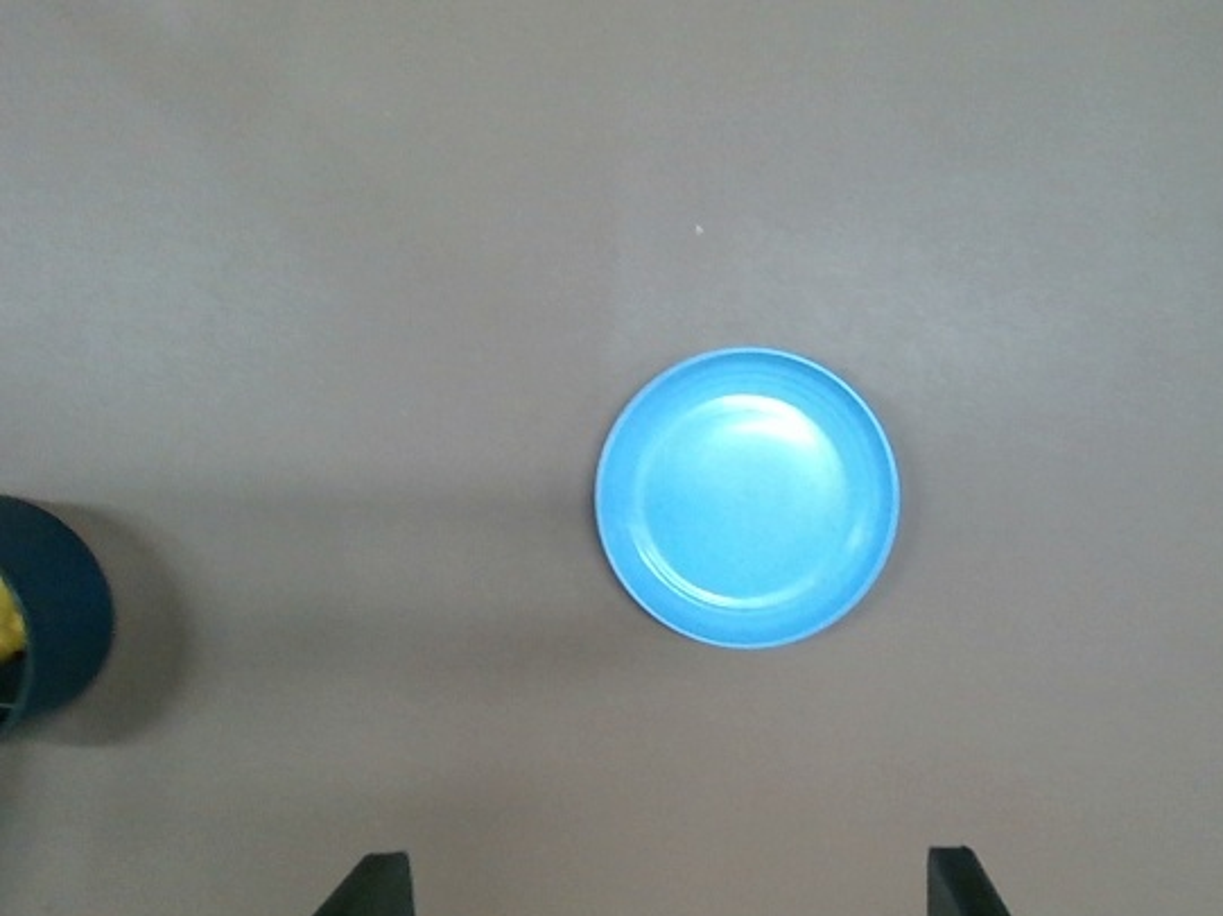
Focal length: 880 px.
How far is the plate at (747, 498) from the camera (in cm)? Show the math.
Physical span ~ 19.8 cm
Opposite edges: (595, 498), (898, 498)
Span in pixels = 898 - 595 = 303 px
Distance from the camera = focal length * physical span / span in pixels = 880 * 19.8 / 303 = 57.5 cm
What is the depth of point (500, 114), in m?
0.55
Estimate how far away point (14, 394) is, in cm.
58.3
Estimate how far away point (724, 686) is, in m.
0.62
